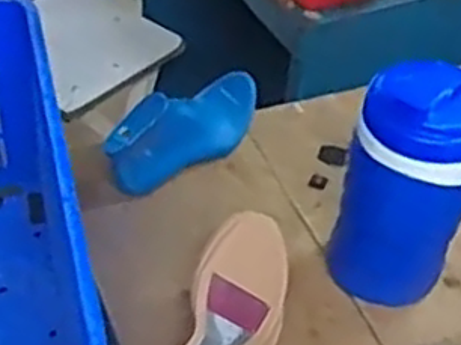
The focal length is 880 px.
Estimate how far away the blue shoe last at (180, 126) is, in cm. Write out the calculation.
Edge pixels: (108, 158), (256, 85)
Real size: about 19.6 cm
Apparent size = sqrt((256 - 108)^2 + (158 - 85)^2) = 165 px
Depth = focal length * real size / apparent size = 880 * 19.6 / 165 = 104.5 cm
